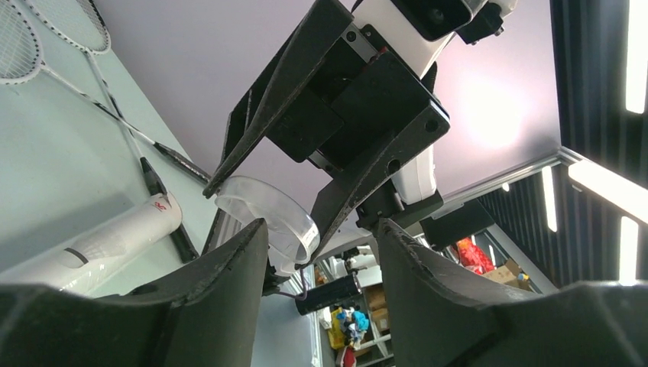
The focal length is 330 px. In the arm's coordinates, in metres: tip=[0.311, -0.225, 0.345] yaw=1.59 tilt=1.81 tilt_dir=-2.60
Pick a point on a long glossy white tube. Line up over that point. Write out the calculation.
Long glossy white tube: at (72, 267)
Spot straight below the gripper: left of the picture
Error right in the picture ≈ -0.006 m (measured in the arm's xy plane; from this camera angle, the point appears right of the landing spot)
Error up in the picture ≈ 0.147 m
Picture right, in the arm's axes = (cos(yaw), sin(yaw)) = (cos(1.59), sin(1.59)) = (-0.019, 1.000)
Picture up, in the arm's axes = (-sin(yaw), cos(yaw)) = (-1.000, -0.019)
Move = error right · picture right + error up · picture up = -0.006 · (-0.019, 1.000) + 0.147 · (-1.000, -0.019) = (-0.147, -0.009) m
New position = tip + move = (0.311, -0.225) + (-0.147, -0.009) = (0.164, -0.234) m
Distance to move = √((-0.147)² + (-0.009)²) = 0.147 m
Already lined up (within 0.02 m)? 0.147 ≥ 0.02, so no
